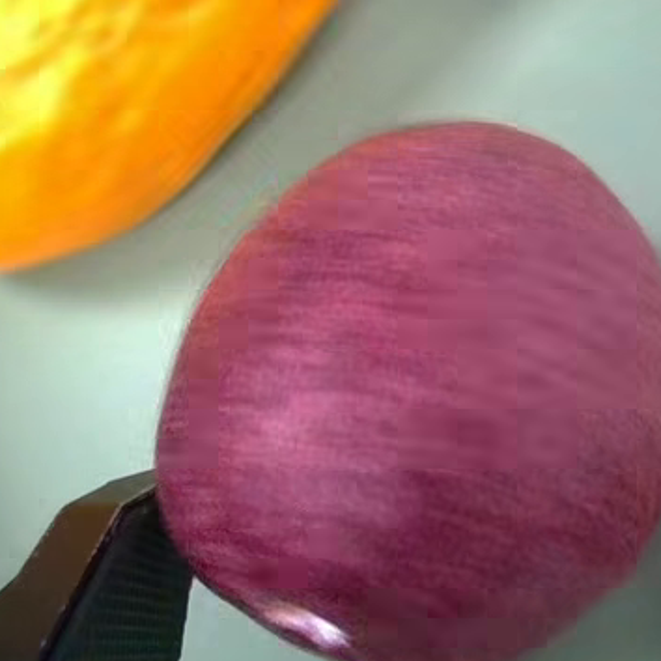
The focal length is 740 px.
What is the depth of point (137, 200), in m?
0.11
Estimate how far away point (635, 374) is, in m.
0.07
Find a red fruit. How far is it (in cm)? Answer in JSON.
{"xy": [426, 391], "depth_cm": 6.3}
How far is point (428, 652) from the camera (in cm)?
7.1
